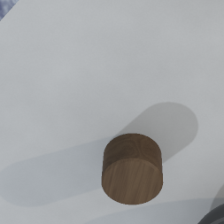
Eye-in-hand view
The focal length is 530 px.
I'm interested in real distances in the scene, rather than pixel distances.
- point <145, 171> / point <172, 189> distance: 2.0 inches
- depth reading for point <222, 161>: 13.3 inches
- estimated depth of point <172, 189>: 13.9 inches
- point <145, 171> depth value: 12.2 inches
